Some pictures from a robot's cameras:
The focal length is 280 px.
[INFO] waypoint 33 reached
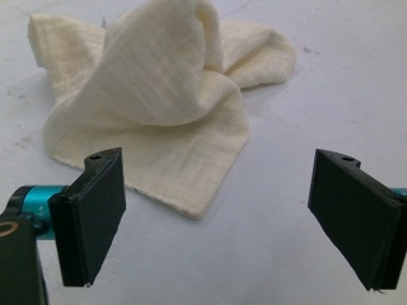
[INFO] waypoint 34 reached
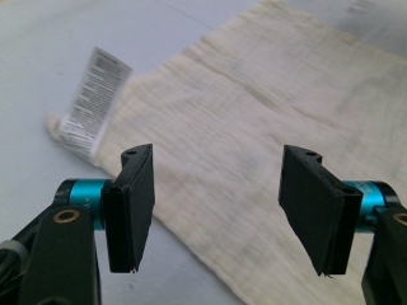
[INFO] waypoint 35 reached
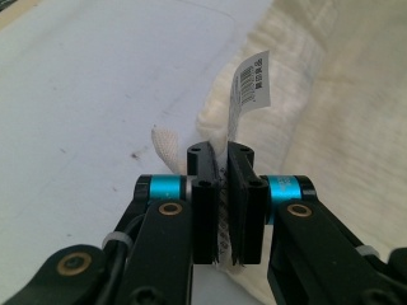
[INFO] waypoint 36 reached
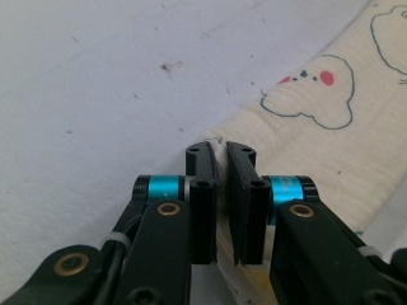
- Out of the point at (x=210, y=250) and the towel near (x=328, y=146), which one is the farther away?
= towel near (x=328, y=146)
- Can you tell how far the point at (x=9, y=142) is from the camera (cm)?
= 12.1
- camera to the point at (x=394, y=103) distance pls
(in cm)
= 17.6
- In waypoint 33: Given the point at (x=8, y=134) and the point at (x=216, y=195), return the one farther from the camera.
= point at (x=8, y=134)
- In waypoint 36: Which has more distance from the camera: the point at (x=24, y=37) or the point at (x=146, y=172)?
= point at (x=24, y=37)
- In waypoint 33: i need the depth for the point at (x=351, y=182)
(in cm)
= 8.1
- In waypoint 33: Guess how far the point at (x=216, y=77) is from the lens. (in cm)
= 17.0
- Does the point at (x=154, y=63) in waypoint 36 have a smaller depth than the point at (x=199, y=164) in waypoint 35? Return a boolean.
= False
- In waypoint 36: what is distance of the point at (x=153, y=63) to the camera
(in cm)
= 15.9
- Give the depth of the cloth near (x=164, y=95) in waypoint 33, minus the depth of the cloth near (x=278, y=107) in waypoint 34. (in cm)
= -9.4
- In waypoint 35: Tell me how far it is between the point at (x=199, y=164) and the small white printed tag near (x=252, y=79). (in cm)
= 6.1
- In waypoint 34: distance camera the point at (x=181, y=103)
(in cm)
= 23.4
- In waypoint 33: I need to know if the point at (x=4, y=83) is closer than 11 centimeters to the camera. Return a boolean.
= False
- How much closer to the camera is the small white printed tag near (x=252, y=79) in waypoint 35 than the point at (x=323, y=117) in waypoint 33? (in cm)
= 7.4
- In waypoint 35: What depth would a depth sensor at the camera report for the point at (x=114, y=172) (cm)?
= 18.5
